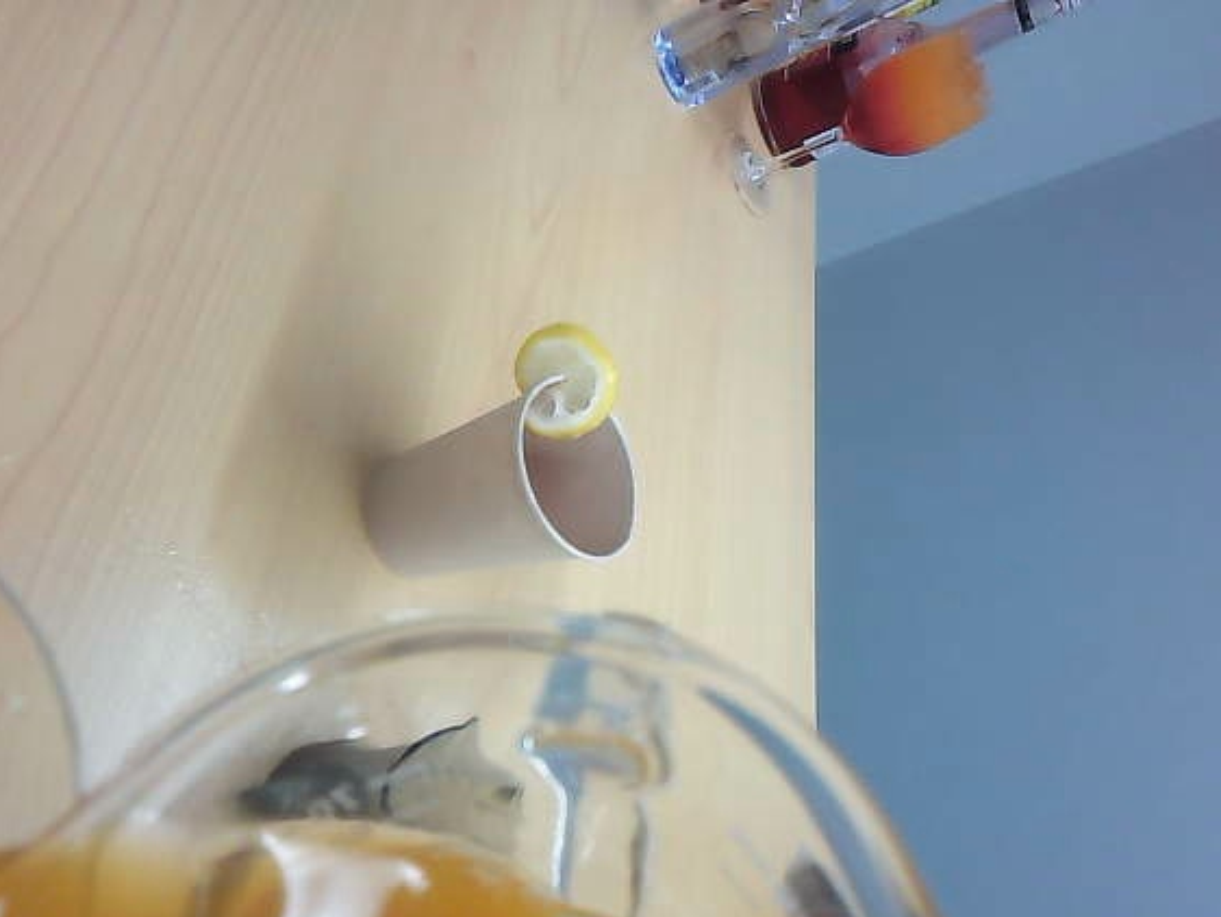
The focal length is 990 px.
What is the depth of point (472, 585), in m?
0.453
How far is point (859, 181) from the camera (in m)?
2.369
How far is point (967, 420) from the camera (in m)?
2.091
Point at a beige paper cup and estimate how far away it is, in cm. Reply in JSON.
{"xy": [489, 494], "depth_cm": 35.7}
